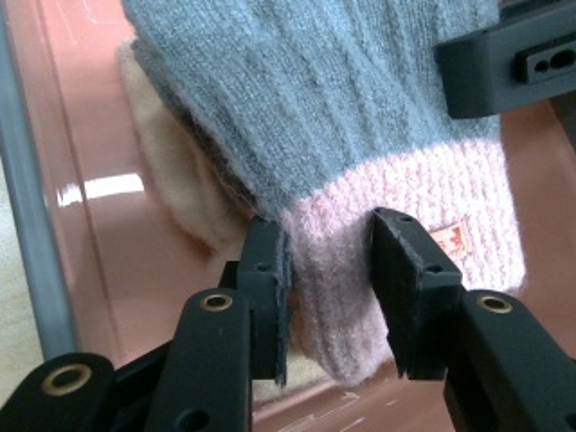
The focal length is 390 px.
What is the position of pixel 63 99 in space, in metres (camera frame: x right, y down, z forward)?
(-0.092, -0.048, 0.162)

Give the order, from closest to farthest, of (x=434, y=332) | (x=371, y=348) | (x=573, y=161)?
(x=434, y=332) < (x=371, y=348) < (x=573, y=161)

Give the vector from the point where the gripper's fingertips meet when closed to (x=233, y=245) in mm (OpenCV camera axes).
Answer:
(-35, 5, 52)

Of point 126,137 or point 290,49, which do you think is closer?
point 290,49

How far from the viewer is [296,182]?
89 millimetres

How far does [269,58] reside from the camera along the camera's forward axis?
9.0 centimetres

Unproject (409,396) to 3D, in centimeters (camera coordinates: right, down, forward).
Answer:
(5.9, 8.7, 18.6)

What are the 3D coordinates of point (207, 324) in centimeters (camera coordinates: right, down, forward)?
(-1.3, 1.8, 6.3)

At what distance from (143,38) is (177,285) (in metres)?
0.104

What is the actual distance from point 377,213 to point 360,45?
1.63 inches

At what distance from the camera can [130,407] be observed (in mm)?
62

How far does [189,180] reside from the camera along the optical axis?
0.560 feet

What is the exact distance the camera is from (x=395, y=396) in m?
0.184

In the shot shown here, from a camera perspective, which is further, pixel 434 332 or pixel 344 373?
pixel 344 373

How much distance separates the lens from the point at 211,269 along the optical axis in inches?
6.62

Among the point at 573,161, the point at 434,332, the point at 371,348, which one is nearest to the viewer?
the point at 434,332

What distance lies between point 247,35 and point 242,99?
0.017 m

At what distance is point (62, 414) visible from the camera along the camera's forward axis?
49mm

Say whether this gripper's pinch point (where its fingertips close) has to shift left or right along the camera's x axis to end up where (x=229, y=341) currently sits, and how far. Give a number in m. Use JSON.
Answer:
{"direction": "left", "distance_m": 0.021}

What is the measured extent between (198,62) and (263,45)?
16mm

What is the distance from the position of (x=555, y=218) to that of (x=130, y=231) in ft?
0.595

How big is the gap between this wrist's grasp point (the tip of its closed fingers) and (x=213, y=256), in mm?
73

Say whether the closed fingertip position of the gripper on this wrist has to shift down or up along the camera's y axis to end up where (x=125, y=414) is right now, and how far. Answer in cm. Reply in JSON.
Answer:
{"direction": "down", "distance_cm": 2.3}

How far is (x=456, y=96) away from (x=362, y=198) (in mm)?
41

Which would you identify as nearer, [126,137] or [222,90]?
[222,90]

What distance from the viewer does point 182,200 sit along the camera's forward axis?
16.9 cm

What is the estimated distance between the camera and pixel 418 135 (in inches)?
3.92
